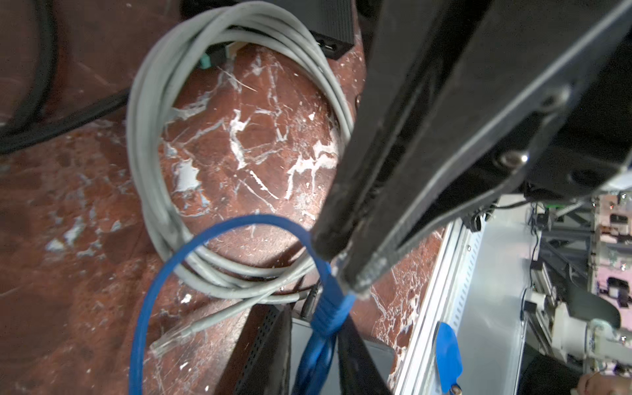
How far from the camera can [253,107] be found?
0.587ft

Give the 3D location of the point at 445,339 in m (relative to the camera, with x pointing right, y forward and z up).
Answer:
(0.205, 0.347, -0.208)

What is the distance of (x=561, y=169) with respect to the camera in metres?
0.075

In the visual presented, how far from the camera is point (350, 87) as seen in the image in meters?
0.241

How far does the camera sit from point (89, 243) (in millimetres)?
124

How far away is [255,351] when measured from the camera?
171 millimetres

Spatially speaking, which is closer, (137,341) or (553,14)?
(553,14)

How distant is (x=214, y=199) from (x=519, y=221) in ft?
2.533

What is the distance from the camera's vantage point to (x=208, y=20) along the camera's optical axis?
0.435ft

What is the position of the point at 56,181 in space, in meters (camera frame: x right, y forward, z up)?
(-0.137, 0.117, 0.008)

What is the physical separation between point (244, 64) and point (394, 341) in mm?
334

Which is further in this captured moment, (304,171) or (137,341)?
(304,171)

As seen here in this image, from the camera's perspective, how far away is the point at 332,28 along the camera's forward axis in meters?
0.192

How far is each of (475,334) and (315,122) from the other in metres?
0.497

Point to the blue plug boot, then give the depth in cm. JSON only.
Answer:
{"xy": [333, 308], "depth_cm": 7.8}

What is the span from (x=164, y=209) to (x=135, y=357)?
0.087m

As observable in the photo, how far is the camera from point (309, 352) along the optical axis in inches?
3.23

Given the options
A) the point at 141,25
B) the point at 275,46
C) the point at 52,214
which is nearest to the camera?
the point at 52,214
